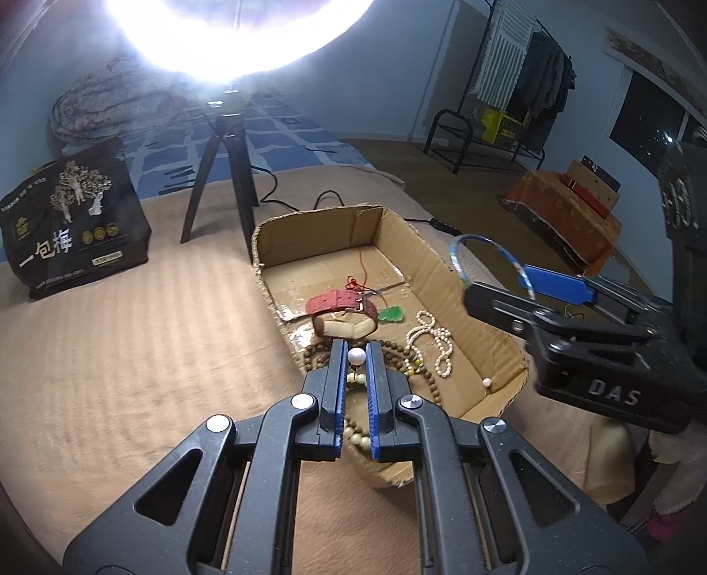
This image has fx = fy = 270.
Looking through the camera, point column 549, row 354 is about 70 mm away.
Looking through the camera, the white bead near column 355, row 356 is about 117 mm away.
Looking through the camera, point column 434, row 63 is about 1467 mm away.
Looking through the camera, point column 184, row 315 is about 239 mm away.
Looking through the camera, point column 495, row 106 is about 1499 mm away.
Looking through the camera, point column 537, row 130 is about 1697 mm away.
